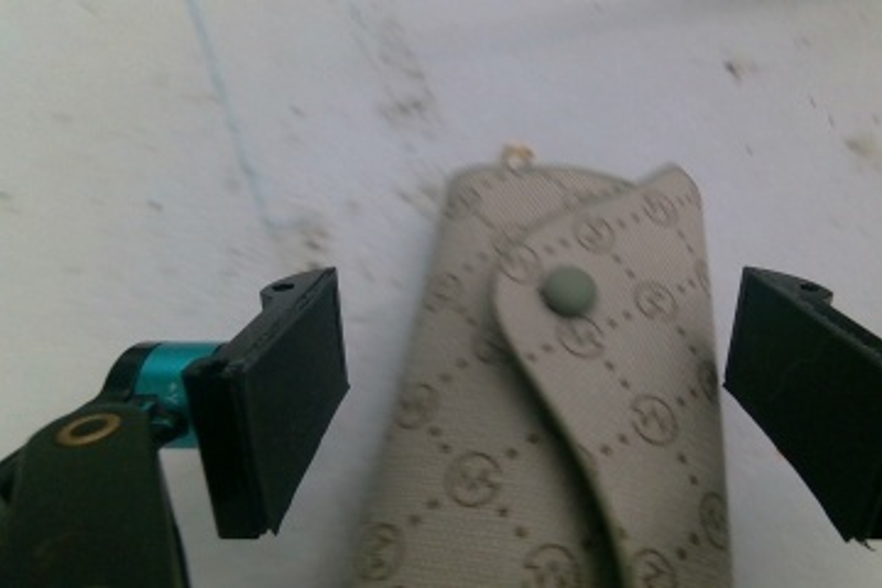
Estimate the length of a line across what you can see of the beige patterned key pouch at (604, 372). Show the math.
Real size ~ 6.0 cm
Endpoints: (407, 372), (714, 372)
Apparent size = 714 - 407 = 307 px
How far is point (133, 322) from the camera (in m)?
0.125
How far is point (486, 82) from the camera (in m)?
0.182
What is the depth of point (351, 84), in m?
0.177
